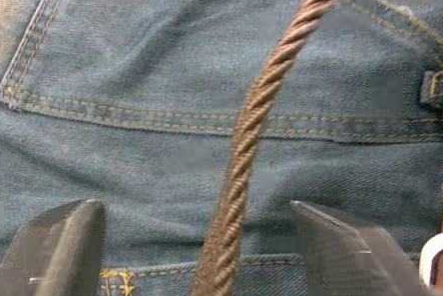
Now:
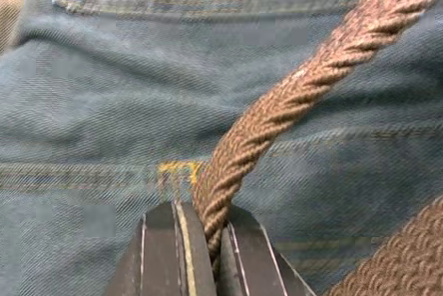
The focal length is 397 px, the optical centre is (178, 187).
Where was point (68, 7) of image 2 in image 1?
[10, 105]
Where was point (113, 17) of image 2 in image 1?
[53, 119]
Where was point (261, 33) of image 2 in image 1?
[191, 147]
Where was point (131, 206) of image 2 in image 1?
out of view
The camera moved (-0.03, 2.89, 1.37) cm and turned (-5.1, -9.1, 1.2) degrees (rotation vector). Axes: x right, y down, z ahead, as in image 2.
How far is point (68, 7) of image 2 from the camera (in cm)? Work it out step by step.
Match in image 1: (10, 105)
Lens distortion: small
With the camera's turn undone = (10, 105) rotated by (5.1, 9.1, -1.2) degrees = (76, 76)
Shift in y = 76 - 7 = 69 px
Pixels from centre = 76 - 187 = -111 px
Depth = (focal length * move down - pixels from centre * move ahead) / shift = (397 * 2.89 - (-111) * 1.37) / 69 = (1147.33 - (-152.07)) / 69 = 1299.4 / 69 = 18.8 cm
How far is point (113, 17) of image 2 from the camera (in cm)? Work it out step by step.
Match in image 1: (53, 119)
Lens distortion: small
With the camera's turn undone = (53, 119) rotated by (5.1, 9.1, -1.2) degrees = (116, 87)
Shift in y = 87 - 17 = 70 px
Pixels from centre = 87 - 187 = -100 px
Depth = (focal length * move down - pixels from centre * move ahead) / shift = (397 * 2.89 - (-100) * 1.37) / 70 = (1147.33 - (-137)) / 70 = 1284.33 / 70 = 18.3 cm
